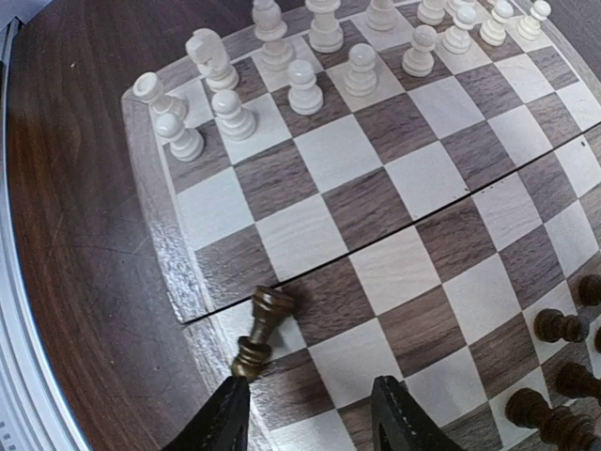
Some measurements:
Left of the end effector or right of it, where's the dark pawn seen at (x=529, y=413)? right
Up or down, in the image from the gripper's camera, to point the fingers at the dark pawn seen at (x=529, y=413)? down
